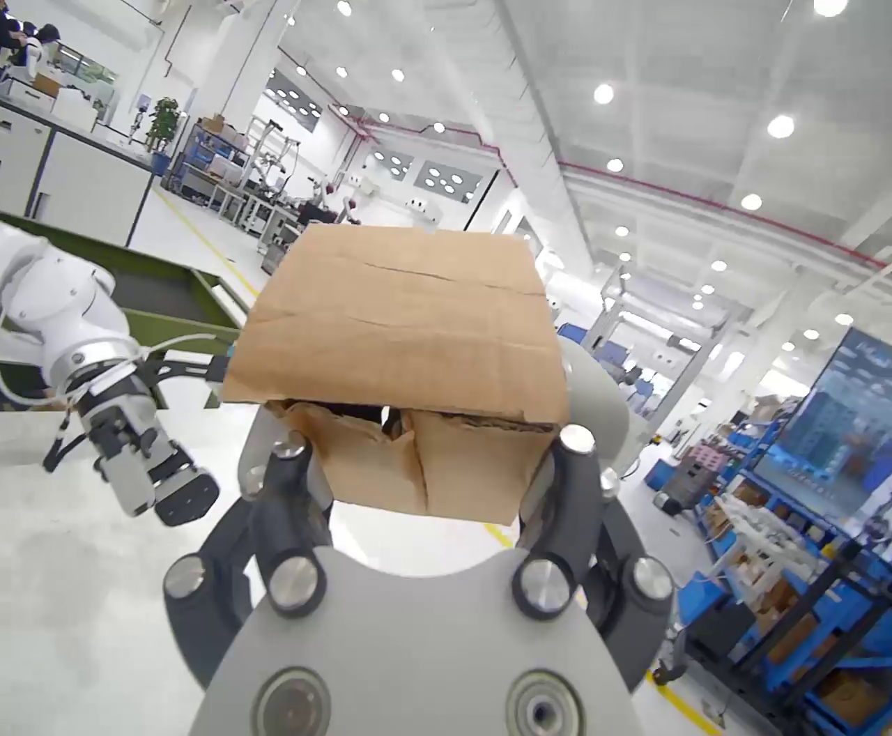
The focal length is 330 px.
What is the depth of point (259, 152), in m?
5.112
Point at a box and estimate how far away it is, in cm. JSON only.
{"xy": [437, 328], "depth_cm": 8.7}
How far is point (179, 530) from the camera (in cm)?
41.9
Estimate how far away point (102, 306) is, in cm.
31.8
